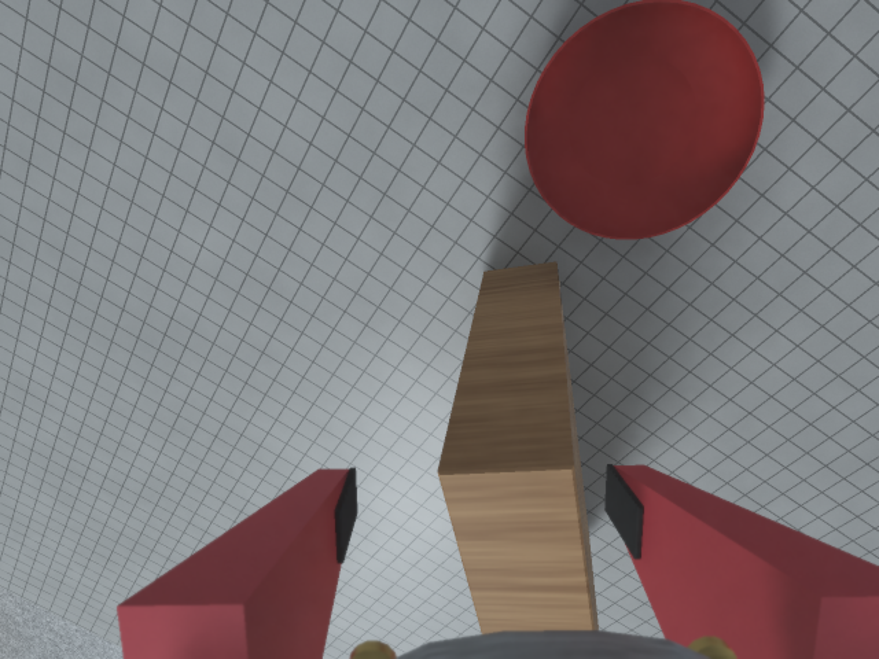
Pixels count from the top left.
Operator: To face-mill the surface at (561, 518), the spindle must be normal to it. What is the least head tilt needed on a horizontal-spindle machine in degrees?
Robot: 90°
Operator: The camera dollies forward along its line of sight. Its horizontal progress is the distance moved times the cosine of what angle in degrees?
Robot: 60°
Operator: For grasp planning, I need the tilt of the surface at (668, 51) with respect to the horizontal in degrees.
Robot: 24°
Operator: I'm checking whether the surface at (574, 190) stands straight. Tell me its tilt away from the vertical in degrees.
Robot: 58°
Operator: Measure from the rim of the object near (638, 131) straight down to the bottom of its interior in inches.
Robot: 0.9 inches
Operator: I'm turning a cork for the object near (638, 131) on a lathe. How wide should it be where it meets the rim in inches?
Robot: 3.7 inches
